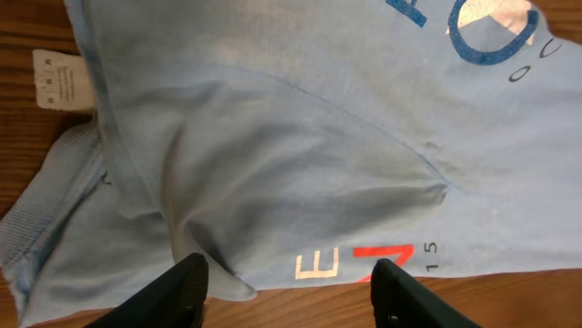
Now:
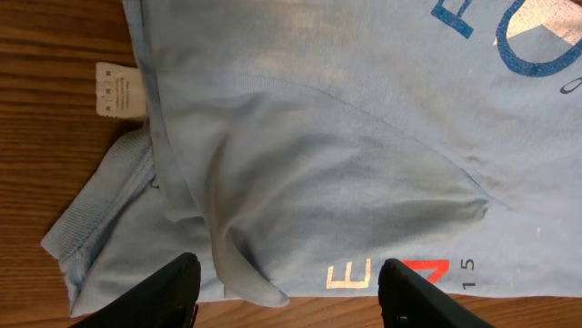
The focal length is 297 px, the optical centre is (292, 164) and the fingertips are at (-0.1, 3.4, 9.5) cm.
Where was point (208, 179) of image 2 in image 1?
[165, 172]
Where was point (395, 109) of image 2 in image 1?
[354, 97]
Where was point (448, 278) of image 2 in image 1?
[413, 262]
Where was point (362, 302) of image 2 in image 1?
[331, 290]
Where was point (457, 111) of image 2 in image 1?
[415, 99]
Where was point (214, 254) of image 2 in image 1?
[173, 250]
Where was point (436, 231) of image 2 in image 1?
[398, 217]
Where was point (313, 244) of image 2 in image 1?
[278, 235]
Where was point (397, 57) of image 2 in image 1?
[354, 45]
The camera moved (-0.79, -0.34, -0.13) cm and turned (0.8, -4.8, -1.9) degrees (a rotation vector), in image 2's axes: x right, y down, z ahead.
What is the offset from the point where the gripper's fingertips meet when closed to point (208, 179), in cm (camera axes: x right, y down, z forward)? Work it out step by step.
In image 1: (165, 172)
Lens distortion: small
With the camera's turn undone = (165, 172) rotated by (-0.8, 4.8, 1.9) degrees = (193, 172)
Disparity in x = 193 - 208 = -15 px
Pixels from centre = 193 - 292 = -99 px
Depth = (focal length * move right - pixels from centre * move ahead) / disparity = (297 * (-0.79) - (-99) * (-0.13)) / (-15) = (-234.63 - 12.87) / (-15) = -247.5 / (-15) = 16.5 cm
Right of the camera = (x - centre x) * depth / focal length = (208 - 292) * 16.5 / 297 = -4.7 cm
Down from the camera = (y - centre y) * depth / focal length = (179 - 164) * 16.5 / 297 = 0.8 cm
Offset = (right, down, depth) - fingertips = (-4.7, 0.8, 16.5) - (-0.1, 3.4, 9.5) = (-4.6, -2.6, 7.0) cm
Between the fingers? no
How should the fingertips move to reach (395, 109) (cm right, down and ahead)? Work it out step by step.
In image 1: (354, 97)
Lens distortion: small
With the camera's turn undone = (354, 97) rotated by (-0.8, 4.8, 1.9) degrees = (382, 102)
Disparity in x = 382 - 395 = -13 px
Pixels from centre = 382 - 292 = 90 px
Depth = (focal length * move right - pixels from centre * move ahead) / disparity = (297 * (-0.79) - 90 * (-0.13)) / (-13) = (-234.63 - (-11.7)) / (-13) = -222.93 / (-13) = 17.1 cm
Right of the camera = (x - centre x) * depth / focal length = (395 - 292) * 17.1 / 297 = 5.9 cm
Down from the camera = (y - centre y) * depth / focal length = (109 - 164) * 17.1 / 297 = -3.2 cm
Offset = (right, down, depth) - fingertips = (5.9, -3.2, 17.1) - (-0.1, 3.4, 9.5) = (6.0, -6.6, 7.6) cm
Between the fingers? no
